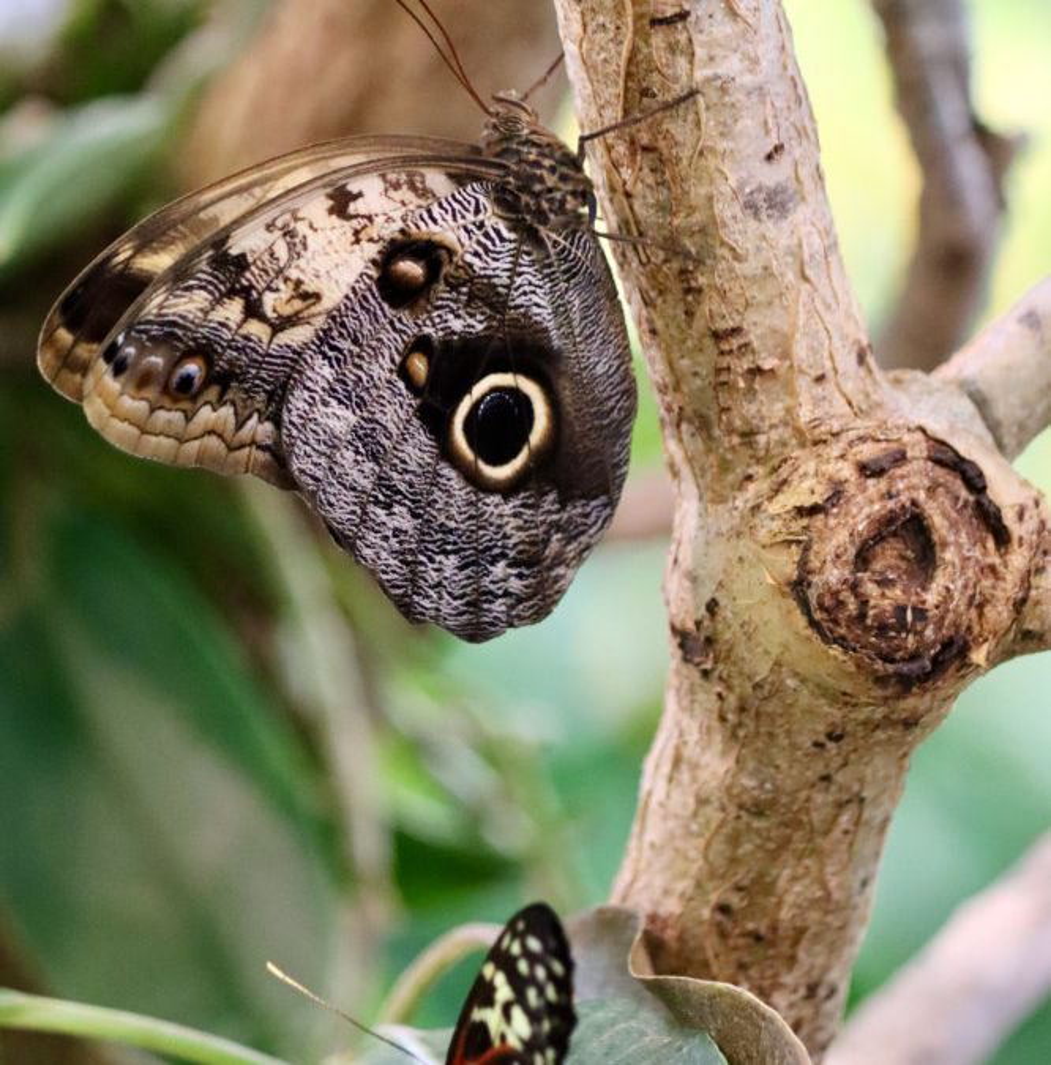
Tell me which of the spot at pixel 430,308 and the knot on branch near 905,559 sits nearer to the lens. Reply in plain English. Comparing the spot at pixel 430,308 with the knot on branch near 905,559, the nearer to the camera is the knot on branch near 905,559.
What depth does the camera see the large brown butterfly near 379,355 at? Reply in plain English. The large brown butterfly near 379,355 appears at a camera distance of 269 millimeters.
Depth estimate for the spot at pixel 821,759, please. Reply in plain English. The spot at pixel 821,759 sits 243 millimeters from the camera.
